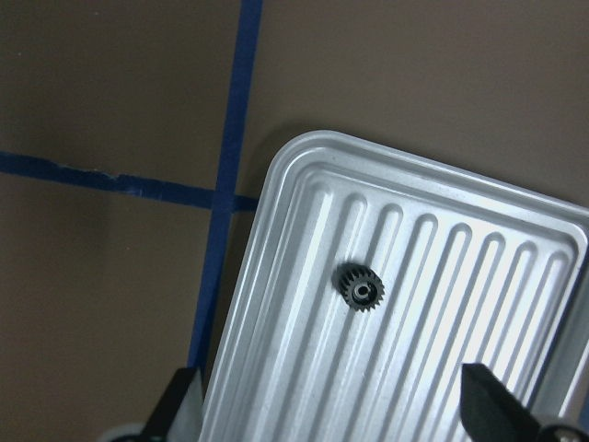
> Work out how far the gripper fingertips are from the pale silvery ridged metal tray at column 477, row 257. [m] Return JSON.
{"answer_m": 0.120}
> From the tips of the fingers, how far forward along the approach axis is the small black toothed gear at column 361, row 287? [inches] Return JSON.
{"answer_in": 2.6}
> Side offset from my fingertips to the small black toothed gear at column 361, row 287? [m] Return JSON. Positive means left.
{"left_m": -0.022}
